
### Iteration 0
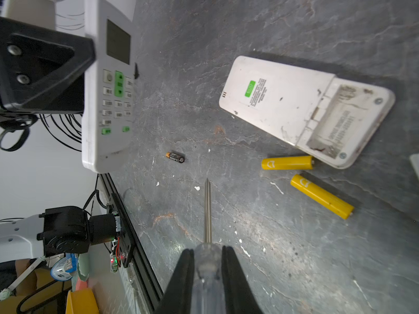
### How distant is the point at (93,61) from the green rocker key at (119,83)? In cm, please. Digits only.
2.8


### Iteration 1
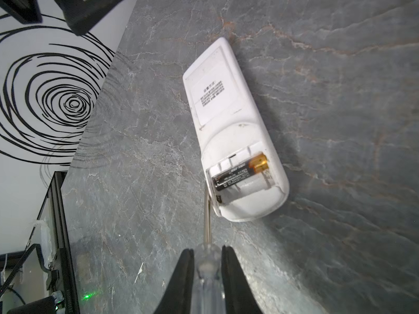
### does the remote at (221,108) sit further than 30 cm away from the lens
no

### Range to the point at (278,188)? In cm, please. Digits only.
10.7

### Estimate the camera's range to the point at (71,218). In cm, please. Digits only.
34.6

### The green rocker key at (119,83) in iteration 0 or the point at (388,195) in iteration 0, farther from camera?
green rocker key at (119,83) in iteration 0

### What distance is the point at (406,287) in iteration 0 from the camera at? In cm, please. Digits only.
10.7

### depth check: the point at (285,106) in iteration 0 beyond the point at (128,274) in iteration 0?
no

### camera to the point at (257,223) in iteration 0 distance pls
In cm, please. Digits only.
17.9

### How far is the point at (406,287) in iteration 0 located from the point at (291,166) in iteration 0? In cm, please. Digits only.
9.2

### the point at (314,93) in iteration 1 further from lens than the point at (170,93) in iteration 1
no

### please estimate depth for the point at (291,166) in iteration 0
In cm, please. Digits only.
15.1

